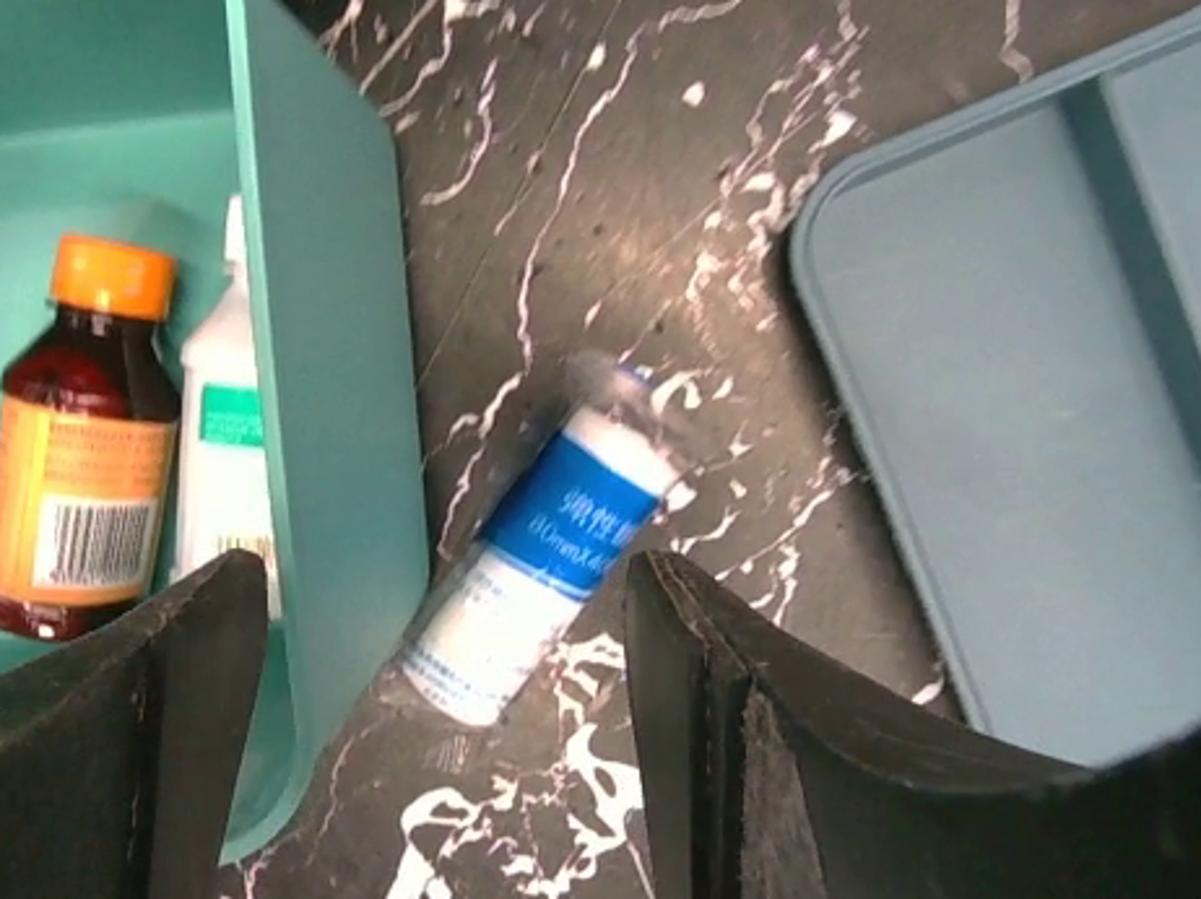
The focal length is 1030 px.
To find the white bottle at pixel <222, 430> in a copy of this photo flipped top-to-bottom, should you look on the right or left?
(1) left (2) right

1

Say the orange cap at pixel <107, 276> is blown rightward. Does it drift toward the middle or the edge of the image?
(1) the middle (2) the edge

1

